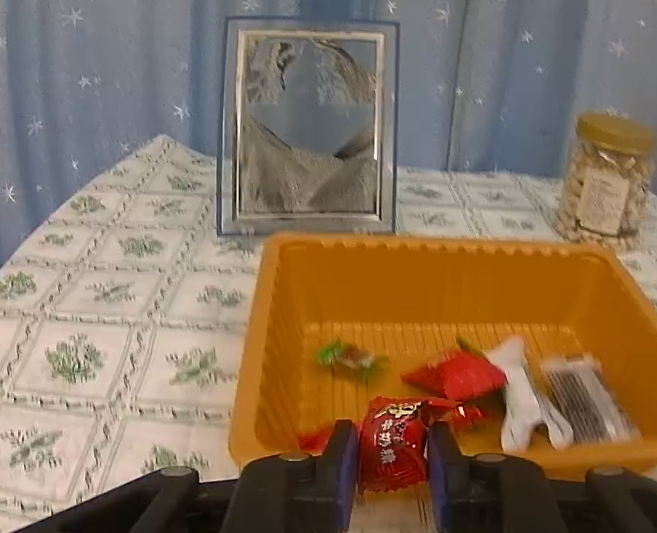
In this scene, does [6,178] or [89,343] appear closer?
[89,343]

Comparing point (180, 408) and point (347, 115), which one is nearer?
point (180, 408)

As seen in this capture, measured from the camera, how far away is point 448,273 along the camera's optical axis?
0.400 metres

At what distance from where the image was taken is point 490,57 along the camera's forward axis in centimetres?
70.9

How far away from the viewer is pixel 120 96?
75.3 cm

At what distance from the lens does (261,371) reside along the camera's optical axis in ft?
0.906

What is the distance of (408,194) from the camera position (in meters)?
0.660

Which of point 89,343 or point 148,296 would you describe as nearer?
point 89,343

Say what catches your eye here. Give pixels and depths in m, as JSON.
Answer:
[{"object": "bright red wrapped candy", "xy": [392, 444], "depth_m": 0.140}, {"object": "floral tablecloth", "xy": [83, 337], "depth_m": 0.390}, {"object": "orange tray", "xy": [446, 253], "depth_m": 0.395}]

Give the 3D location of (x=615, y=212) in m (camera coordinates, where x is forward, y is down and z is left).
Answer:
(0.521, -0.062, -0.304)

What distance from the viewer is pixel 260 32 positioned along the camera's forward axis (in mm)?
499

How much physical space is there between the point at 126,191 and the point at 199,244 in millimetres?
172

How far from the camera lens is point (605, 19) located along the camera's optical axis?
677 mm

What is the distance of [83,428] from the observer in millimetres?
314

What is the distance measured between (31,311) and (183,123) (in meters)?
0.434

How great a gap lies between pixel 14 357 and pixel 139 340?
0.106 metres

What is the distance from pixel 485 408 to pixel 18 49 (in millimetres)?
822

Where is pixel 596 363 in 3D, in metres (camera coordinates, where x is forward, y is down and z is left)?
(0.347, 0.068, -0.189)
